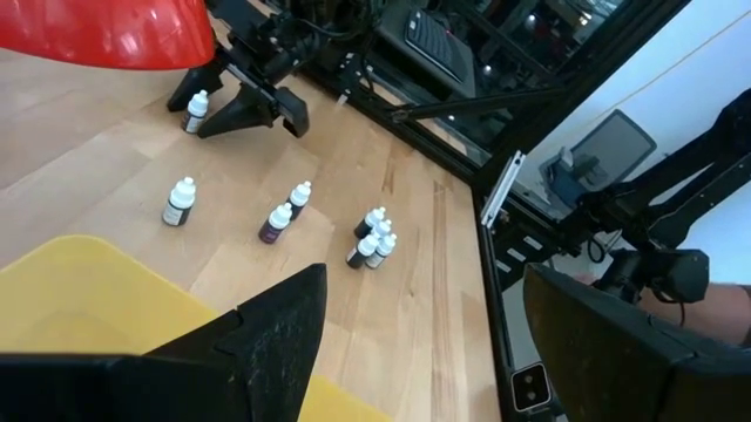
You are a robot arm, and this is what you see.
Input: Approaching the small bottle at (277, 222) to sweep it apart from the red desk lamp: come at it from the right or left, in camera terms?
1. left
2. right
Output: 1
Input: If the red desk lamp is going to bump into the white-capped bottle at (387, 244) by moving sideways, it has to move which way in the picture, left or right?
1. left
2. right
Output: 2
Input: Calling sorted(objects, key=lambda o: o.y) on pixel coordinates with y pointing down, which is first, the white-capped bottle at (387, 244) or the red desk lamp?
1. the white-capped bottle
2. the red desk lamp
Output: 2
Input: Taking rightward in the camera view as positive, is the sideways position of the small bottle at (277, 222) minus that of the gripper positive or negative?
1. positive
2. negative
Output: 2
